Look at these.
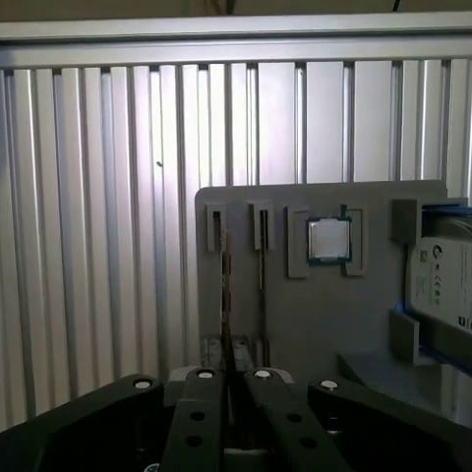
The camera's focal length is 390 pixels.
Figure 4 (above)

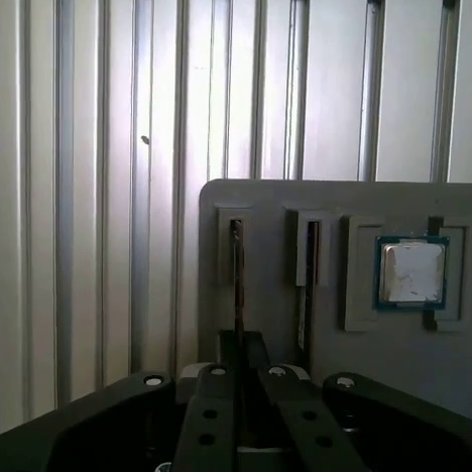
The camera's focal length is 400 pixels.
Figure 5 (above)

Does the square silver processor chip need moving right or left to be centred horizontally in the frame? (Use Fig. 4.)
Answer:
Left
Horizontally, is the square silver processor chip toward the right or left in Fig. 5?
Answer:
Right
